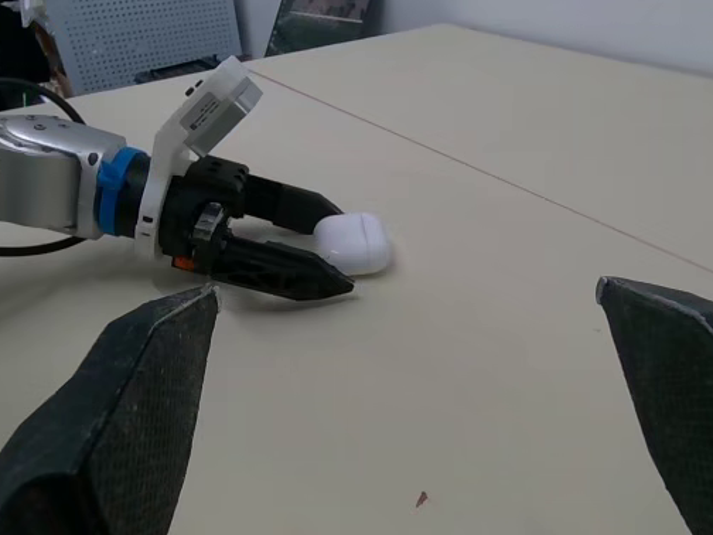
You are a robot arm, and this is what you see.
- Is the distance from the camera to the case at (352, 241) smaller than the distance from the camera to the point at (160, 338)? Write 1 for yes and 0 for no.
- 0
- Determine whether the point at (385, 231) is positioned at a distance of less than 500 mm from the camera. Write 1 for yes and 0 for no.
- 1
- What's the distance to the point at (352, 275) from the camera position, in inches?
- 12.7 in, roughly.
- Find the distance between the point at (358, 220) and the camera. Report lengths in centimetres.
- Close to 33.0 cm.
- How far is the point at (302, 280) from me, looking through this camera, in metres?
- Roughly 0.289 m from the viewpoint.
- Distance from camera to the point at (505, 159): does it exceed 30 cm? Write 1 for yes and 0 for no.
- 1
